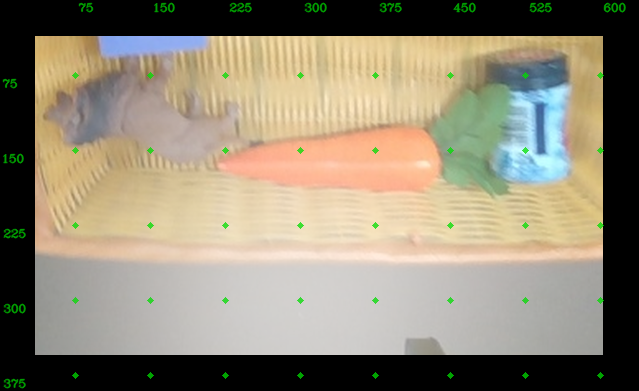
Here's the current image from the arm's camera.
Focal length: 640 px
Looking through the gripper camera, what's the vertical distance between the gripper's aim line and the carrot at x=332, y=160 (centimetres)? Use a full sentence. Aligning the fingers with the carrot at x=332, y=160, as seen in the wrist camera, takes a vertical move of 0.3 centimetres up.
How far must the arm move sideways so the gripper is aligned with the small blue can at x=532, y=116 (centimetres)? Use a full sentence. The side offset from the fingertips to the small blue can at x=532, y=116 works out to 18.0 centimetres to the right.
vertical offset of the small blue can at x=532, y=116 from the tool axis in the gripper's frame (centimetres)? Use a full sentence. In end-effector coordinates, the vertical delta from the gripper's pointing axis to the small blue can at x=532, y=116 is 3.4 centimetres up.
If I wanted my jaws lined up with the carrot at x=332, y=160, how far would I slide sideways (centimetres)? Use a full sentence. The left/right displacement of the carrot at x=332, y=160 relative to the tool tip is 5.8 centimetres to the right.
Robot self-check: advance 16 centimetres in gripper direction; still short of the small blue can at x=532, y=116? Yes.
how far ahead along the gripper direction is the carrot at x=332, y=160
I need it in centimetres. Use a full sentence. The axial distance from the jaws to the carrot at x=332, y=160 is 25.3 centimetres.
